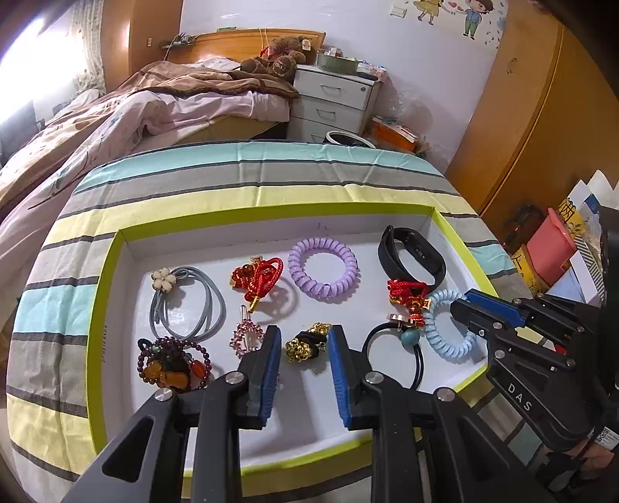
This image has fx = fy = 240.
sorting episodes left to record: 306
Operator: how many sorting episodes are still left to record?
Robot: 306 episodes
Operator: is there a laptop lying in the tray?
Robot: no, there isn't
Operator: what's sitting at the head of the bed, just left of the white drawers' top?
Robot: it's a brown teddy bear.
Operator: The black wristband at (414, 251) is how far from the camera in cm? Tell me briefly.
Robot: 19.9 centimeters or so.
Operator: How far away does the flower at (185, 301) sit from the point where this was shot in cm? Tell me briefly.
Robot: It's 14.1 centimeters away.
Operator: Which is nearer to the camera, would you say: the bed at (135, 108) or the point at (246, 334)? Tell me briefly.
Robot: The point at (246, 334), it seems.
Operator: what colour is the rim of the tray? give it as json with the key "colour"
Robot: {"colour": "lime green"}
